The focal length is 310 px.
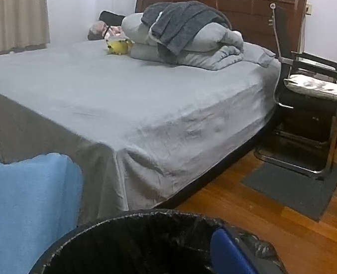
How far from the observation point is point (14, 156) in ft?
4.381

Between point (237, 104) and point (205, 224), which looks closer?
point (205, 224)

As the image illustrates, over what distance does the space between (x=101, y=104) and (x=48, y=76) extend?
0.570 meters

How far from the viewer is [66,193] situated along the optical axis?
59.4 centimetres

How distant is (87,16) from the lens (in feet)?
10.643

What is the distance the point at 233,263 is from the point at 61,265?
13.90 inches

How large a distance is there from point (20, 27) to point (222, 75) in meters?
1.997

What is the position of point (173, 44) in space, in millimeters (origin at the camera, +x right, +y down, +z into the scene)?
(43, -544, 1784)

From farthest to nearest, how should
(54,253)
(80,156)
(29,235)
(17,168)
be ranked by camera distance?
1. (80,156)
2. (17,168)
3. (29,235)
4. (54,253)

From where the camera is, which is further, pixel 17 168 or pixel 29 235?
pixel 17 168

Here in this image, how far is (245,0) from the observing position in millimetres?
2463

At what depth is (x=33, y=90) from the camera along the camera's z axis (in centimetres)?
125.6

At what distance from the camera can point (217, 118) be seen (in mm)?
1398

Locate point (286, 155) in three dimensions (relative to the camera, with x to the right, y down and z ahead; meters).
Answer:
(0.776, 0.110, 1.880)

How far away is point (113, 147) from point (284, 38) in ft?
4.319

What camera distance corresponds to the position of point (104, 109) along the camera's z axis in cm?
106.6

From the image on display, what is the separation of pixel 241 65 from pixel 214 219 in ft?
5.549

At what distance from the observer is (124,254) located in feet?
1.538

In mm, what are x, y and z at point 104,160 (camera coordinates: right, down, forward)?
(-189, 69, 889)

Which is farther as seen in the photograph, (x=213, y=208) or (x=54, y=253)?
(x=213, y=208)

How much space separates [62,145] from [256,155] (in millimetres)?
1266

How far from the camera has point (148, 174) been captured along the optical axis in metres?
1.027

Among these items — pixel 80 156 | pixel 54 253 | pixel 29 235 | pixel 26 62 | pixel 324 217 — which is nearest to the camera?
pixel 54 253
